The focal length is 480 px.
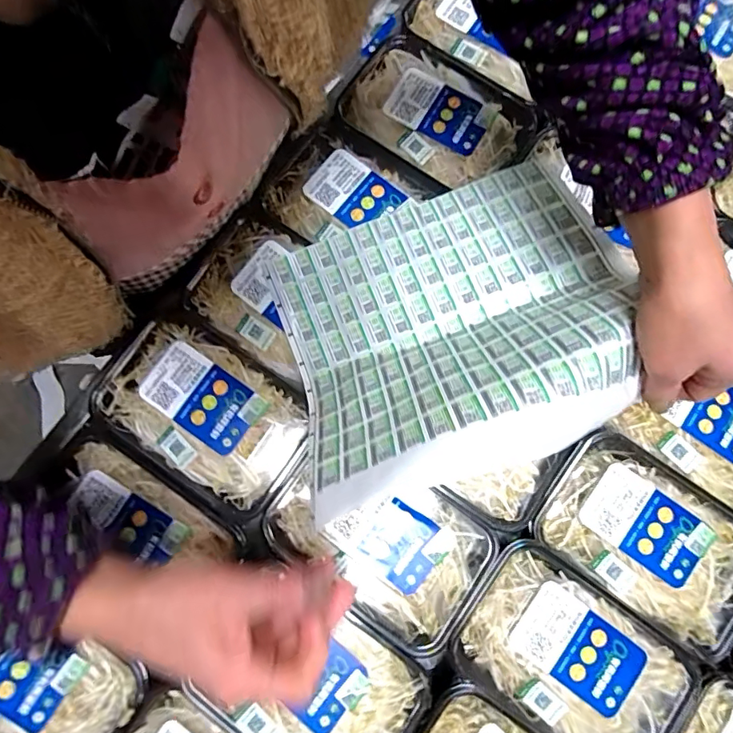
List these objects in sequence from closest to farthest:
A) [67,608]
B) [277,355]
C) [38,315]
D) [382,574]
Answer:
[67,608], [38,315], [382,574], [277,355]

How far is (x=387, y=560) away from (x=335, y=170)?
14.01 inches

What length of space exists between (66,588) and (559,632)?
1.148ft

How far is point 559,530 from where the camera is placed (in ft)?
1.354

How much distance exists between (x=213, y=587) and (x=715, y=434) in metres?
0.423

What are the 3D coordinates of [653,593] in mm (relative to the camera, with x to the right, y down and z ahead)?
(237, 188, 397)

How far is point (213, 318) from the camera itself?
447 millimetres

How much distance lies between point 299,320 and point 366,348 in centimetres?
6.7

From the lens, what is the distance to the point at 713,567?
15.85 inches

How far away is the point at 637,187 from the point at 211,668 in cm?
34.2

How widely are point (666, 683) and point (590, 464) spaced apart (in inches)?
6.95

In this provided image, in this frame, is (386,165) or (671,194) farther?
(386,165)

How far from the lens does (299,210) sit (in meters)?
0.463

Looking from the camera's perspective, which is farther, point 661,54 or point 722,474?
point 722,474

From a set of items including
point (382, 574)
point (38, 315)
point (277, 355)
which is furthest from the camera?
point (277, 355)

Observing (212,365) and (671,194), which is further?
(212,365)

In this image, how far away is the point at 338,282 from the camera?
0.430 metres

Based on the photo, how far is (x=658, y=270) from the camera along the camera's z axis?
0.286m

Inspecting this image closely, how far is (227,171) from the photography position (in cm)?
27.8

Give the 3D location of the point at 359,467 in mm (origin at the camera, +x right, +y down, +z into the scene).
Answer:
(-4, 65, 309)

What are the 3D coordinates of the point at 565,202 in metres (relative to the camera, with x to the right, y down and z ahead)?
(0.169, -0.139, 0.408)

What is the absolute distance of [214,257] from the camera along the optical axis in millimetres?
446

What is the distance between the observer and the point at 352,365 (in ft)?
1.364
